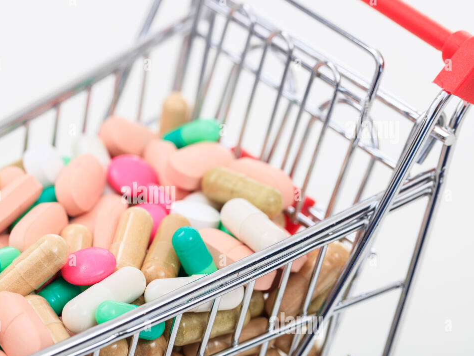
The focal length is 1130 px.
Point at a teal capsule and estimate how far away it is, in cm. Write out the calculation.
Position in the image: (121, 309)
Opposite edges: (98, 306), (163, 332)
Span in the image = √((163 − 98)² + (332 − 306)²) = 70 px
True span ≈ 1.4 cm
Distance = focal length × true span ÷ span in the image = 1130 × 1.4 ÷ 70 = 22.6 cm
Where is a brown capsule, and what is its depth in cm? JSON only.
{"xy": [30, 268], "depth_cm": 22.9}
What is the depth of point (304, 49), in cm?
26.3
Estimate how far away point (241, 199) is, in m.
0.250
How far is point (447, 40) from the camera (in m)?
0.221
